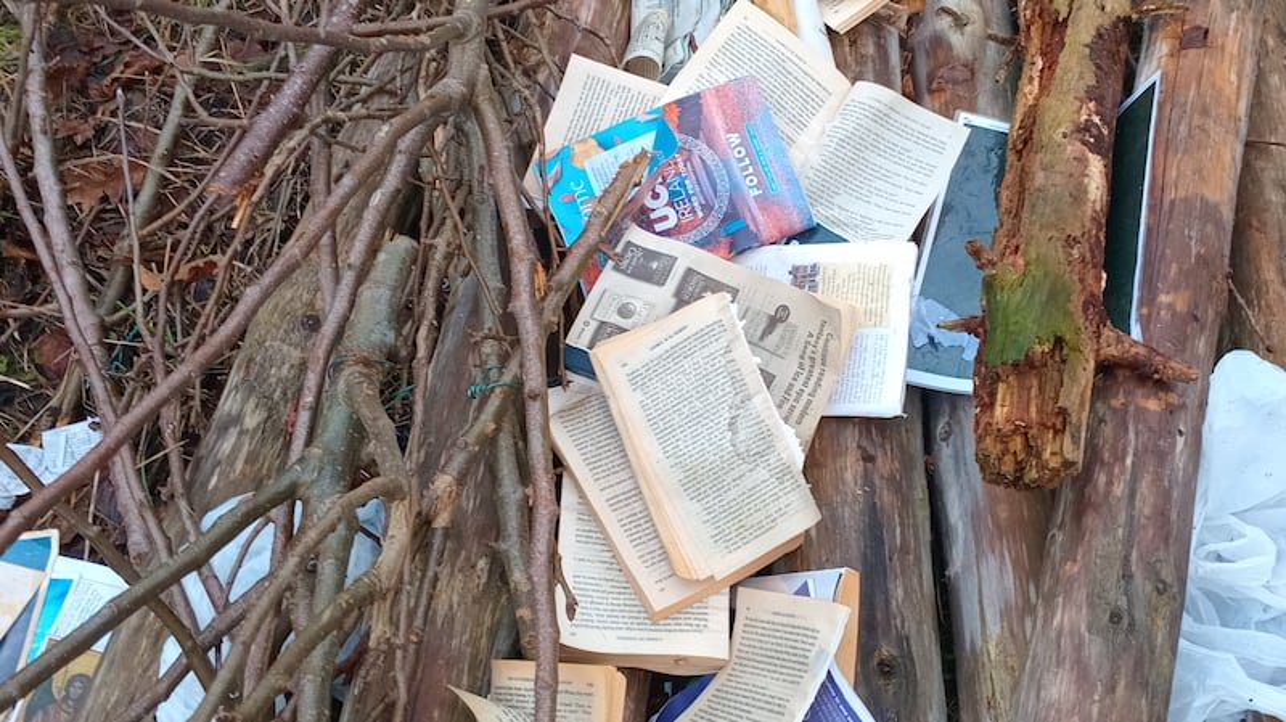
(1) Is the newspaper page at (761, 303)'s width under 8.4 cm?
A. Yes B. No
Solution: B
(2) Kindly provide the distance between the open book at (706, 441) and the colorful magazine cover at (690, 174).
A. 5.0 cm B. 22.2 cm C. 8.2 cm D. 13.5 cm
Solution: B
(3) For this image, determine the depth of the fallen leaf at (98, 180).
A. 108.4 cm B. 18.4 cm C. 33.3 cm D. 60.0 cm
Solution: A
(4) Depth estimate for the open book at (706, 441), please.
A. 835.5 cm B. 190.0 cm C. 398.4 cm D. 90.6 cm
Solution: D
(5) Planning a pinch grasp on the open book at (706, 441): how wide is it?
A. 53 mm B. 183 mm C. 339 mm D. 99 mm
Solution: D
